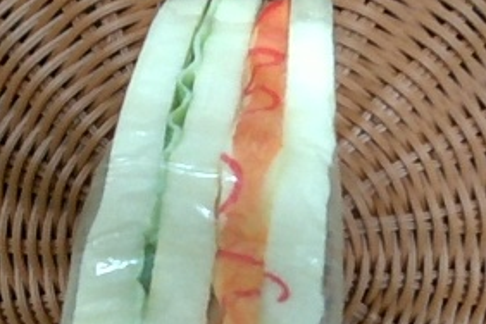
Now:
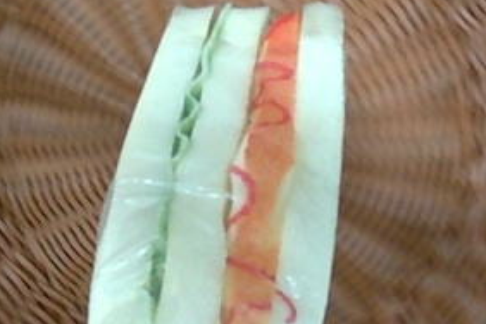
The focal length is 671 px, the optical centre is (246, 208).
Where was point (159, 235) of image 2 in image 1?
moved
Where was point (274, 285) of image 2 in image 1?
moved
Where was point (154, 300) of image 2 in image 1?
moved
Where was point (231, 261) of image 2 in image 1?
moved
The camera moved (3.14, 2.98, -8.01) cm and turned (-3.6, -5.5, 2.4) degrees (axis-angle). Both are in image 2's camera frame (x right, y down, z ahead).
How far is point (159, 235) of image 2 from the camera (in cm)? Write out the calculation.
In image 1: it moved, so can't triangulate
Estimated depth ≈ 13.4 cm
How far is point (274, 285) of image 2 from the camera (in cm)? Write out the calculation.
In image 1: it moved, so can't triangulate
Estimated depth ≈ 13.1 cm
